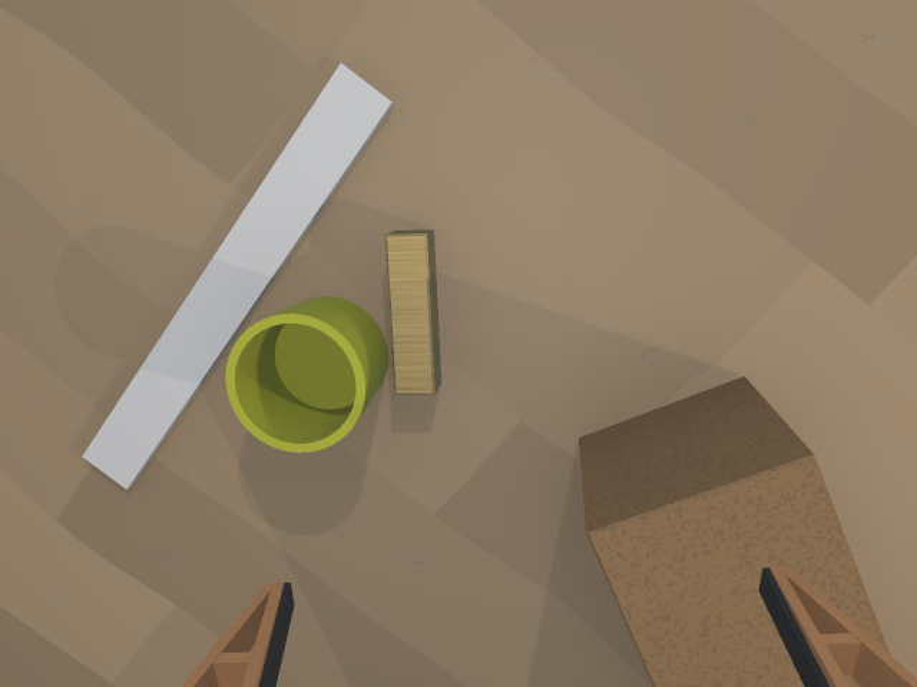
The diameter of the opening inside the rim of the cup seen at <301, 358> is 39 mm.
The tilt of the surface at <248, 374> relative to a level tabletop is 89 degrees.
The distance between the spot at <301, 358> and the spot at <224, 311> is 32 mm.
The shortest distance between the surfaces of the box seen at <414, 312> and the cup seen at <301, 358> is 4 mm.
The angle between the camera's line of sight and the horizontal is 76 degrees.
